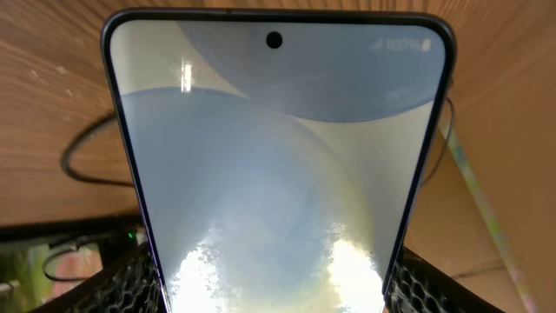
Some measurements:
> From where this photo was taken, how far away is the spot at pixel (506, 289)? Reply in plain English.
The distance from the camera to the spot at pixel (506, 289) is 831 millimetres.
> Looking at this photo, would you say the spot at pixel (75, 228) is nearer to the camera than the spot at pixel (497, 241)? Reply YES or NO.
YES
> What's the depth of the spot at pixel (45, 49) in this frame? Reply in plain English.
The distance between the camera and the spot at pixel (45, 49) comes out to 116 millimetres.
